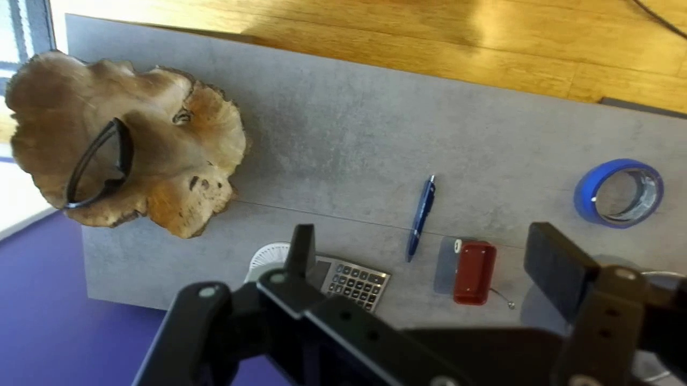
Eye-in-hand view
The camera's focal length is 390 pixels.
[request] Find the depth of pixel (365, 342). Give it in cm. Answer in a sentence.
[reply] From where the picture was taken, pixel (365, 342) is about 8.3 cm away.
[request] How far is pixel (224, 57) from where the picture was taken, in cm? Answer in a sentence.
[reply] Pixel (224, 57) lies at roughly 52.5 cm from the camera.
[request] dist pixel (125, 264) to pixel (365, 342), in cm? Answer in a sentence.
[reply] A string stretched from pixel (125, 264) to pixel (365, 342) would measure 67.7 cm.
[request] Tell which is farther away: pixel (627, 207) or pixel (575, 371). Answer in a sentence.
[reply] Out of pixel (627, 207) and pixel (575, 371), the one further from the camera is pixel (627, 207).
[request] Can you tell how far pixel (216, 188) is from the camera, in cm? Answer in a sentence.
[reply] From the viewpoint of this photo, pixel (216, 188) is 54.2 cm away.
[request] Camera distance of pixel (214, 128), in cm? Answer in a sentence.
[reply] The distance from the camera to pixel (214, 128) is 52.5 cm.
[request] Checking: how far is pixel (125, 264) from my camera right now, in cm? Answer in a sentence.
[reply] In camera coordinates, pixel (125, 264) has a depth of 64.6 cm.
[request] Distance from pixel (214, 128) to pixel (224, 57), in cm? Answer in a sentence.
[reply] A straight line from pixel (224, 57) to pixel (214, 128) would be 9.6 cm long.
